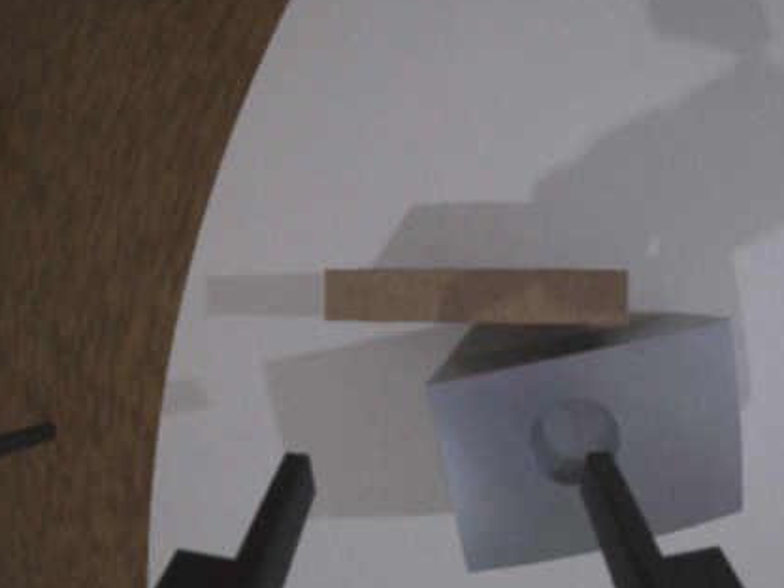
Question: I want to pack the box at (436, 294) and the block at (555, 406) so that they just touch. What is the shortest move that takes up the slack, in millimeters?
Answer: 5 millimeters

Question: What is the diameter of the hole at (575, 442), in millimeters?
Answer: 33 millimeters

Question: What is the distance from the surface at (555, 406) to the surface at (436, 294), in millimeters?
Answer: 59 millimeters

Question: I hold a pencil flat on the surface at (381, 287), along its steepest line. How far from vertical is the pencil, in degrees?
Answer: 90 degrees

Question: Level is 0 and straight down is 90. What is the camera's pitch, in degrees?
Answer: 76 degrees

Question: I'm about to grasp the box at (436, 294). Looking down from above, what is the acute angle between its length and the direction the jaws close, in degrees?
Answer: 0 degrees

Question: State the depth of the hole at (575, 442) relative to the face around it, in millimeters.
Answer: 10 millimeters

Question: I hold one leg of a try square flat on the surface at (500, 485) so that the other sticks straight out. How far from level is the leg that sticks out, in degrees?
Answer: 90 degrees

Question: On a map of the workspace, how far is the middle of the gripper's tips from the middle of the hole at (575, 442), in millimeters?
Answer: 39 millimeters

